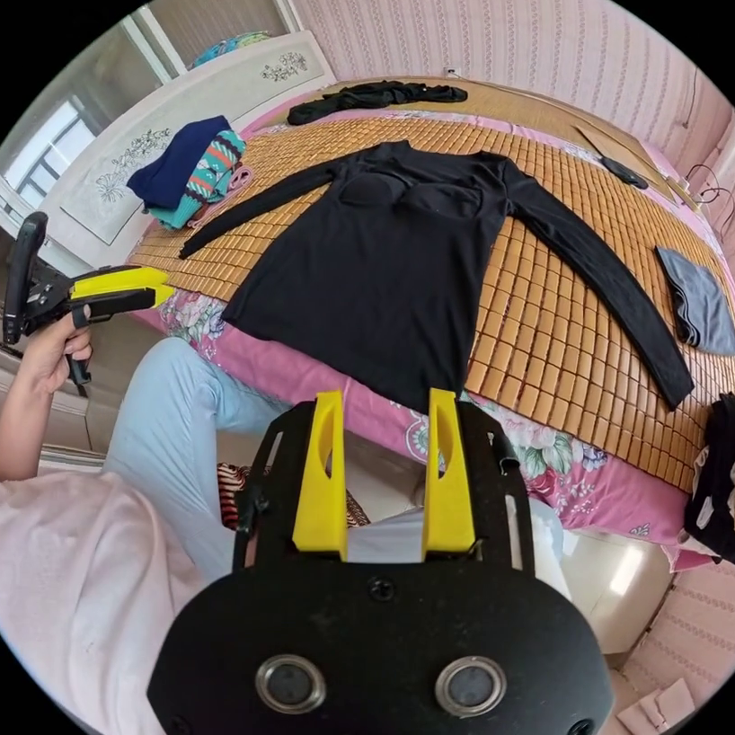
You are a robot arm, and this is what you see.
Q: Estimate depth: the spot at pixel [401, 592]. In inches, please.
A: 1.5
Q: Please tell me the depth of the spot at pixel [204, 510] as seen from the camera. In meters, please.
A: 0.299
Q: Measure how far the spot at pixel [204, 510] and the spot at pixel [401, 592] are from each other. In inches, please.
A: 15.9
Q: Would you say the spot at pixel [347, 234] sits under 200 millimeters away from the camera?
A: No
